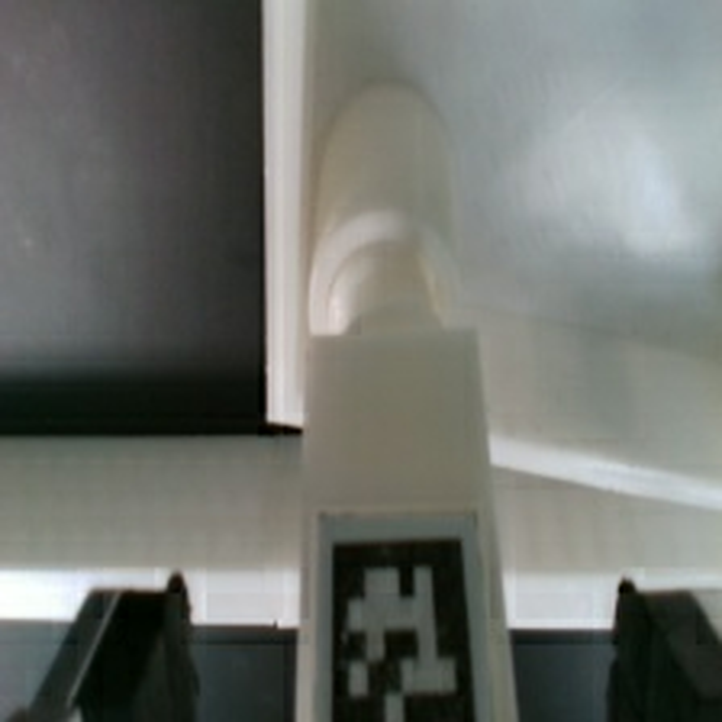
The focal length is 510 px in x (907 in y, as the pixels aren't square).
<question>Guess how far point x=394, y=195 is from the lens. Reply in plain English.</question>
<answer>0.094 metres, roughly.</answer>
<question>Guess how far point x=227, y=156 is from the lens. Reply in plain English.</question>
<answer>0.126 metres, roughly.</answer>
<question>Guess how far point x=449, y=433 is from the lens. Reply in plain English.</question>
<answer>0.079 metres, roughly.</answer>
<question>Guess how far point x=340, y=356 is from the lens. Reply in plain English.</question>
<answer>0.083 metres, roughly.</answer>
